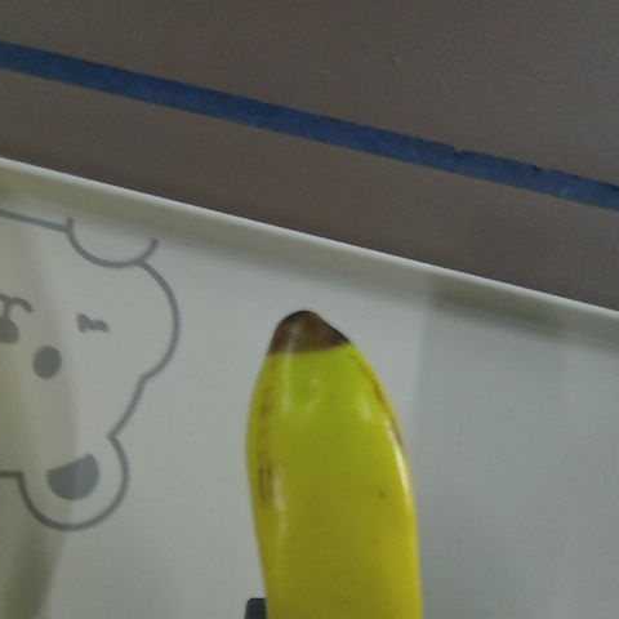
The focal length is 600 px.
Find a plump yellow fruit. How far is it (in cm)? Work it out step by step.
Pixel: (330, 480)
Edge pixels: (249, 477), (405, 460)
Apparent span = sqrt((405 - 249)**2 + (477 - 460)**2) = 157 px
Actual span ~ 3.4 cm
Depth = focal length * actual span / apparent span = 600 * 3.4 / 157 = 13.0 cm
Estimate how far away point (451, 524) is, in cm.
20.3
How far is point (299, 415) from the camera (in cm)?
12.7
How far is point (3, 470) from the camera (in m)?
0.195
